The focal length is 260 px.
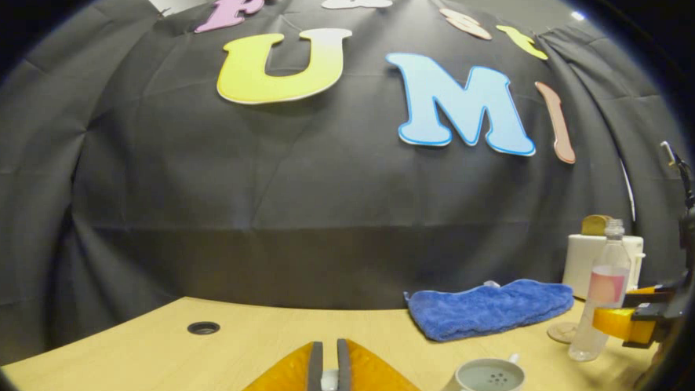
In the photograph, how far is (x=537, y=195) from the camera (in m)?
0.526

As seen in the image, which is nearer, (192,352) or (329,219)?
(192,352)

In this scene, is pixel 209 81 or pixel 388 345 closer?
pixel 388 345

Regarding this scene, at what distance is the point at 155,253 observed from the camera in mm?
451

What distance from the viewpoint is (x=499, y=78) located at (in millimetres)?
571

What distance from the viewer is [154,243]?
451mm

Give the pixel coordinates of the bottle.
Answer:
[598,297]

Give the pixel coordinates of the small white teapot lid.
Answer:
[329, 385]

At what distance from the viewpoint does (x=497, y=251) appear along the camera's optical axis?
1.656 ft

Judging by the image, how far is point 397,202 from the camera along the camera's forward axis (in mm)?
502

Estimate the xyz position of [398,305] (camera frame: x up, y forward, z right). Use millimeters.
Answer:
(-265, 488, 117)

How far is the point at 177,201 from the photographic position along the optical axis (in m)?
0.466

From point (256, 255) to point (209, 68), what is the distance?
58.0 cm

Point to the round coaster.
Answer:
[562, 330]

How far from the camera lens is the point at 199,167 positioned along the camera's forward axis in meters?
0.481

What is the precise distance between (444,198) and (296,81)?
1.456ft

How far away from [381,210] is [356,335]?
0.274 m

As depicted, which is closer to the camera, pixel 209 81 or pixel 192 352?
pixel 192 352

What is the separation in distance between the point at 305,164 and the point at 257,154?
0.106 meters

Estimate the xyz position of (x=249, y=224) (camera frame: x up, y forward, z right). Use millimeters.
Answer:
(-64, 475, -199)
